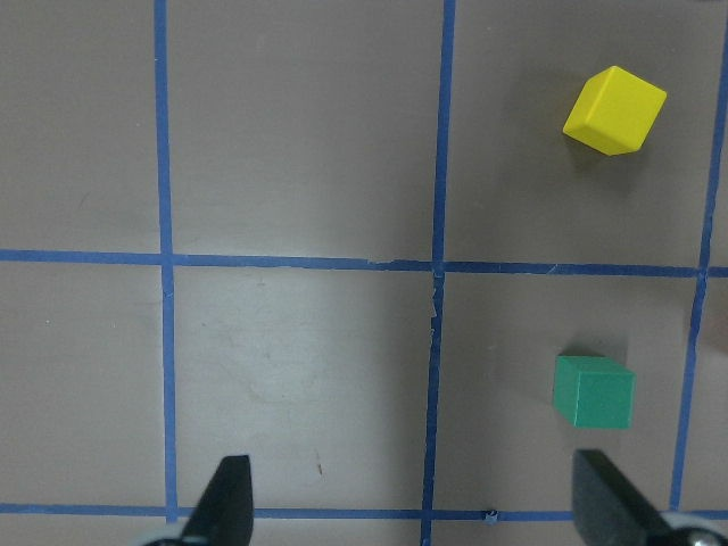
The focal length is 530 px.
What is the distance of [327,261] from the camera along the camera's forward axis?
46.6 cm

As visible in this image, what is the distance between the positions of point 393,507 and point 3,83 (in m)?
0.51

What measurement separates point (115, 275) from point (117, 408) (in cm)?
12.3

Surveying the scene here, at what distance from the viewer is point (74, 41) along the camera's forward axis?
17.11 inches

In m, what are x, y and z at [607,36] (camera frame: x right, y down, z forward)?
(0.204, -0.202, 0.446)

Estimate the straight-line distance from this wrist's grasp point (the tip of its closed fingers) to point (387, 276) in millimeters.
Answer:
315

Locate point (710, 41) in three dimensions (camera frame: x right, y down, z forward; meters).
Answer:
(0.294, -0.200, 0.449)

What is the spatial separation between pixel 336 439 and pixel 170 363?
0.17m

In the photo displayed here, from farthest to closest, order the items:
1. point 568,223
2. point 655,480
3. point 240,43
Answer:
point 655,480 → point 568,223 → point 240,43

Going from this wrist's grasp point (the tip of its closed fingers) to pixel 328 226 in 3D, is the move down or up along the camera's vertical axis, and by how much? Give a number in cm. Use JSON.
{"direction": "up", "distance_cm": 10.0}

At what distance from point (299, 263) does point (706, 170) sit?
36.8cm

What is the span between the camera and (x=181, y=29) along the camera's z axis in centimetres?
43.6

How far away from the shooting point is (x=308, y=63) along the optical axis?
0.44 m

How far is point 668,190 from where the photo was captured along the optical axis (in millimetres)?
465

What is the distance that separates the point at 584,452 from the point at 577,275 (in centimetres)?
36.0

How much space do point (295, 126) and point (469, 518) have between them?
0.40 m

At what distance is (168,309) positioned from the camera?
469 millimetres

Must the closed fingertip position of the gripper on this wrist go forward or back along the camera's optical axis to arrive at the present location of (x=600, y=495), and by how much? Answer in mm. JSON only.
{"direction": "back", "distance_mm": 33}

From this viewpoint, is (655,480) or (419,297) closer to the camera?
(419,297)

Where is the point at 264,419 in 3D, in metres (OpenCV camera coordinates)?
(-0.094, 0.132, 0.485)

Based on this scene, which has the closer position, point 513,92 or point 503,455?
point 513,92

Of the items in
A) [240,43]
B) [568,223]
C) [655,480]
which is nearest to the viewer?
[240,43]

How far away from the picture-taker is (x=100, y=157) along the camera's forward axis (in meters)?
0.45

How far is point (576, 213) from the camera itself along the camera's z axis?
46.6 centimetres

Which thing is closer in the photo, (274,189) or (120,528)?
(274,189)

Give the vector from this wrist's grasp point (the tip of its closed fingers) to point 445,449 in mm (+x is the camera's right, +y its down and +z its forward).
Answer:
(61, 106, 334)

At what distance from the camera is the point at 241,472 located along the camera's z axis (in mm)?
136
